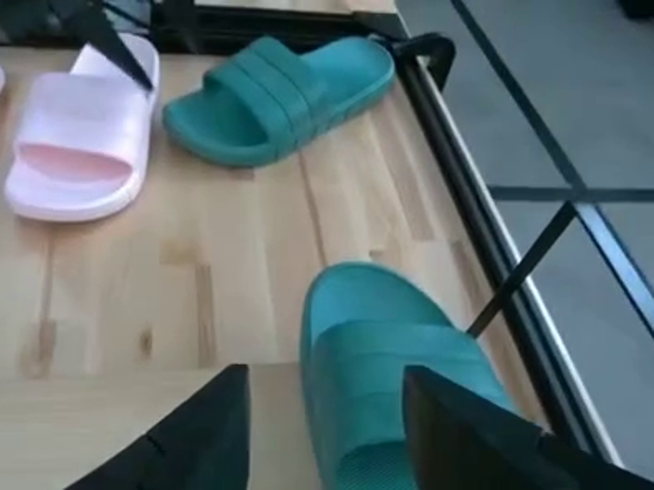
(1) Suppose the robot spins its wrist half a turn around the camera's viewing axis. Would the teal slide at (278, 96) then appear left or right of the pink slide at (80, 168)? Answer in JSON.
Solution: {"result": "left"}
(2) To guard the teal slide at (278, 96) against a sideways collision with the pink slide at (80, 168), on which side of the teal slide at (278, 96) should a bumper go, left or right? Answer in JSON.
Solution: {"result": "left"}
